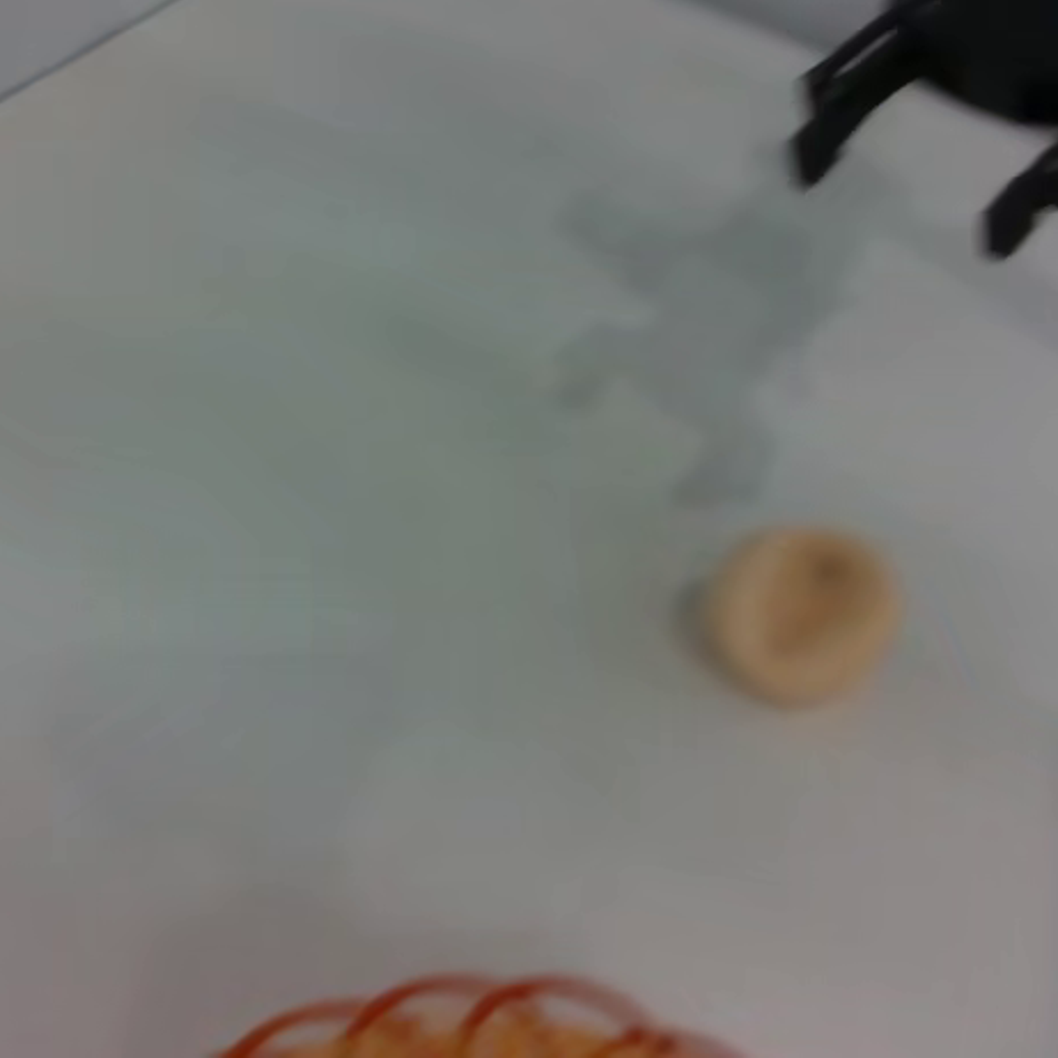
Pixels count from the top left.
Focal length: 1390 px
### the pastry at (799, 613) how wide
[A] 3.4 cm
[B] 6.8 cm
[B] 6.8 cm

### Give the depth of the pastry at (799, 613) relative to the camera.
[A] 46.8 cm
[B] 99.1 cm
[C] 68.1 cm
[A] 46.8 cm

